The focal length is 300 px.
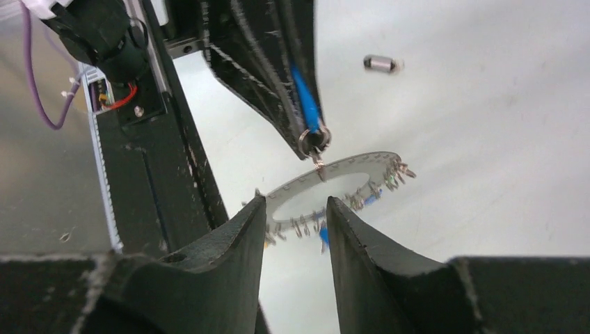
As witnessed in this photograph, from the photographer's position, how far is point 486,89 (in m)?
0.433

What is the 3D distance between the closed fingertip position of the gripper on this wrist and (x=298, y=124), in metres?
0.040

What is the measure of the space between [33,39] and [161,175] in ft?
1.323

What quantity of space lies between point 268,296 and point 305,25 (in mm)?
314

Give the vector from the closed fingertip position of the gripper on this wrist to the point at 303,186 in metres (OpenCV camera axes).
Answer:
(0.009, 0.007, 0.254)

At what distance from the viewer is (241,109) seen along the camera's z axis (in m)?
0.455

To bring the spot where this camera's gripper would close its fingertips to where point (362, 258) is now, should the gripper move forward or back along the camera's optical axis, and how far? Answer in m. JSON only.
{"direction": "back", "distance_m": 0.074}

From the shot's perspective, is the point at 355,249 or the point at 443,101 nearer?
the point at 355,249

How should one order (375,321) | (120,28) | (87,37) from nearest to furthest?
(375,321)
(87,37)
(120,28)

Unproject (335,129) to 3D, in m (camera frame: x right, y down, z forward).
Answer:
(0.054, -0.056, 0.430)

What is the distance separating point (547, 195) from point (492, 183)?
0.216 feet

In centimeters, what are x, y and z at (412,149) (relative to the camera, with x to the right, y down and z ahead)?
(15.7, -2.5, 40.9)

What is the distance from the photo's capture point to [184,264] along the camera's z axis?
0.226 ft

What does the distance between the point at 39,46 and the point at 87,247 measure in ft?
1.323

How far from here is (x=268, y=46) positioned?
0.134 m

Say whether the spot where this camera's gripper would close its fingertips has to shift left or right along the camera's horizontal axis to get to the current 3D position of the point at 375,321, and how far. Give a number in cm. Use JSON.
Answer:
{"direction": "right", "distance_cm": 1.8}

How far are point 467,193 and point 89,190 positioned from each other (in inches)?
20.33

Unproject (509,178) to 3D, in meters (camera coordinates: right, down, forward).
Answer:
(0.275, 0.013, 0.384)

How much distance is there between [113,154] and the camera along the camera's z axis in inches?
17.28

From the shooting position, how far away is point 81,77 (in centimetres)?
50.1

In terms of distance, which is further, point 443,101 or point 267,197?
point 443,101

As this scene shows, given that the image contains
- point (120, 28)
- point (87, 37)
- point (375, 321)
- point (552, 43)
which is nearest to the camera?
point (375, 321)

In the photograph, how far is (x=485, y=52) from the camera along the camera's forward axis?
457 millimetres

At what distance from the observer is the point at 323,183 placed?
1.322 ft

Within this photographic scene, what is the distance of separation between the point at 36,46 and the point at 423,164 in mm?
691

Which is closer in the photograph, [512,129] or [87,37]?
[87,37]

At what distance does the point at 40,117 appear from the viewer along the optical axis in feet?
1.569
